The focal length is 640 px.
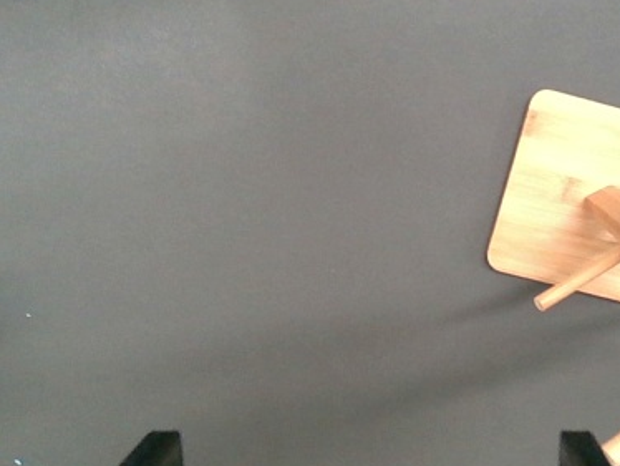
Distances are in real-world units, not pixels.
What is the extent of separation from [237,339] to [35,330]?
0.195 metres

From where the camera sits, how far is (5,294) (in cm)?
64.7

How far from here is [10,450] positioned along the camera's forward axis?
2.247 ft

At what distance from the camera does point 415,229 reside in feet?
1.849

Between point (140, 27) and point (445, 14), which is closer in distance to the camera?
point (445, 14)

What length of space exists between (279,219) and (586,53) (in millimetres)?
300

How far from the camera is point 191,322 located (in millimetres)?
621

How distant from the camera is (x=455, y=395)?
0.591 metres

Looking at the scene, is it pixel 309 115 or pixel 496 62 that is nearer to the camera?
pixel 496 62

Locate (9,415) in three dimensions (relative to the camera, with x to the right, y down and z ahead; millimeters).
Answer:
(-292, 179, 676)

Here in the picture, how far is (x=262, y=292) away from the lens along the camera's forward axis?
60.2cm

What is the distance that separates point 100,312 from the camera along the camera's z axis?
635 mm

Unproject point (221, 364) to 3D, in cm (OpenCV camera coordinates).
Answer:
(-8.2, 12.4, 62.5)

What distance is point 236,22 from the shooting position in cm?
55.3

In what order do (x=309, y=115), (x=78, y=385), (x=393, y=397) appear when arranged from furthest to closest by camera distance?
(x=78, y=385) > (x=393, y=397) > (x=309, y=115)

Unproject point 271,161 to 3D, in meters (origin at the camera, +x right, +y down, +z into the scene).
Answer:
(-0.032, -0.063, 0.574)

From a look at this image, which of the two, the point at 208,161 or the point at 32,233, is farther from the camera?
the point at 32,233

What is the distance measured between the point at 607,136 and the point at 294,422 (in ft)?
1.276

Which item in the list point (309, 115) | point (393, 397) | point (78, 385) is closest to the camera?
point (309, 115)

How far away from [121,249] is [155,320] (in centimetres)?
7.3

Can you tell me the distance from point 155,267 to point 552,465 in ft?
1.375

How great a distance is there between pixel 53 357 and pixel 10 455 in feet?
0.394

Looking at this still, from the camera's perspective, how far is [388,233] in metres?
0.569
